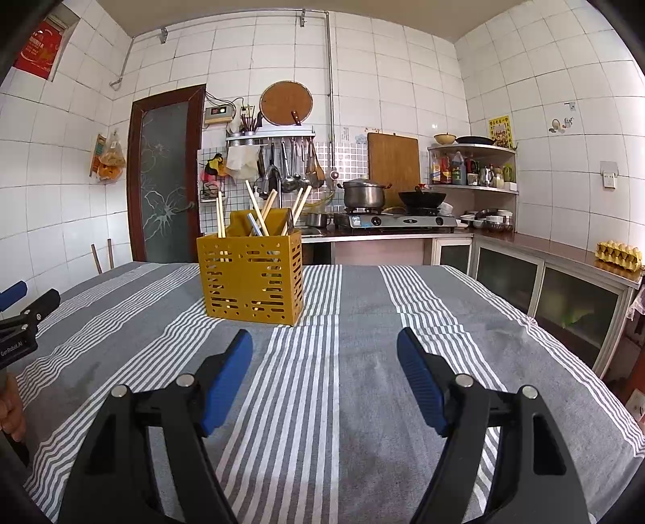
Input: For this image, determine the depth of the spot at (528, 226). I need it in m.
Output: Around 1.380 m
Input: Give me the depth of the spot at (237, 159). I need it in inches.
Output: Around 54.1 in
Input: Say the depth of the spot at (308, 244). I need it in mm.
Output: Around 1277 mm
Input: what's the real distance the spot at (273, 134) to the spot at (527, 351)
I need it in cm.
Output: Around 168.0 cm
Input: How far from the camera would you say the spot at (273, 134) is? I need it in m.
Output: Around 1.455 m
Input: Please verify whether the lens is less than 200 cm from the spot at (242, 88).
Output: Yep
